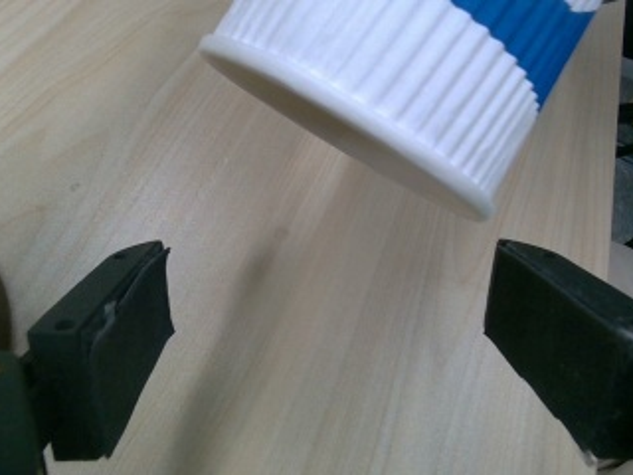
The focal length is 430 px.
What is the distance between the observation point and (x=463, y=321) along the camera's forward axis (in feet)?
0.609

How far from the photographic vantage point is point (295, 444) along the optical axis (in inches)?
5.85

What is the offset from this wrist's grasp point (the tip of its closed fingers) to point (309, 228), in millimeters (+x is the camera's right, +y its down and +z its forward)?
(-5, -11, 71)

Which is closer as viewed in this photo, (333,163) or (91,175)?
(91,175)

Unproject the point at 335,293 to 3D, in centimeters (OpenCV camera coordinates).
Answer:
(0.7, 2.3, 17.6)

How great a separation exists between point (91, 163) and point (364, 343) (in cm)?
13.3

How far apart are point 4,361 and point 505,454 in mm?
170

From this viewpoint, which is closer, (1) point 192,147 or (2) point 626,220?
(1) point 192,147

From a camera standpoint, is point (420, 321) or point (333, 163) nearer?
point (420, 321)

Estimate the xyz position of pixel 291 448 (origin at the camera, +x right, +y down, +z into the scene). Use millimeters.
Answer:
(-9, 73, 148)

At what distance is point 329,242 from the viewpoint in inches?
7.27

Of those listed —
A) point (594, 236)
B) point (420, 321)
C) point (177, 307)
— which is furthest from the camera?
point (594, 236)

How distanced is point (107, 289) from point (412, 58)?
0.211 feet

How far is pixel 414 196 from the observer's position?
207 millimetres

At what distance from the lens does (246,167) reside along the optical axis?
18.9 centimetres

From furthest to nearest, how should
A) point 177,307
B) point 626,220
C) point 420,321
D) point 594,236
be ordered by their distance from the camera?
point 626,220 > point 594,236 > point 420,321 > point 177,307

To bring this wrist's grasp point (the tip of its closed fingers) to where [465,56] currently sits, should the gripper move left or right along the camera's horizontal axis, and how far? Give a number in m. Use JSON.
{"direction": "right", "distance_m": 0.022}

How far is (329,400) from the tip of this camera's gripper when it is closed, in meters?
0.068

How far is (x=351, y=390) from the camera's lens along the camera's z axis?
161mm

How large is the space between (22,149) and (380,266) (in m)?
0.155

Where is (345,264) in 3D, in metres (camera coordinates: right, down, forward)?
(0.012, 0.011, 0.183)

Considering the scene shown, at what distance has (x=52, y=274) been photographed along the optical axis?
0.149 meters

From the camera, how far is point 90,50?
194mm

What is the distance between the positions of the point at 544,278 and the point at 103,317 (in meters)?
0.073

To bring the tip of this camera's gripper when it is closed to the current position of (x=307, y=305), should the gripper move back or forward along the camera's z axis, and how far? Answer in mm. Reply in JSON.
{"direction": "forward", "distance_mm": 57}

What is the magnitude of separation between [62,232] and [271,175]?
8.8 cm

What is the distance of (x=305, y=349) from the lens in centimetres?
16.3
